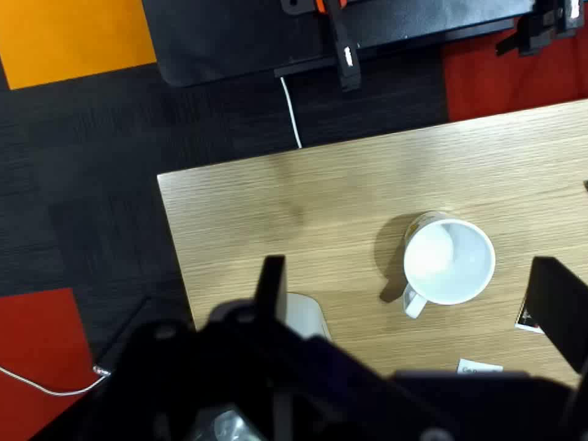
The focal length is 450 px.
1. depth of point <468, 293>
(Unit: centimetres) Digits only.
47.3
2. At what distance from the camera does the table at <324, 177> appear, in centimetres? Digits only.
55.2
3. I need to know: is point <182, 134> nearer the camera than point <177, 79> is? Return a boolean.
False
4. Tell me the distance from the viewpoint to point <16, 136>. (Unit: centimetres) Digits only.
136.9
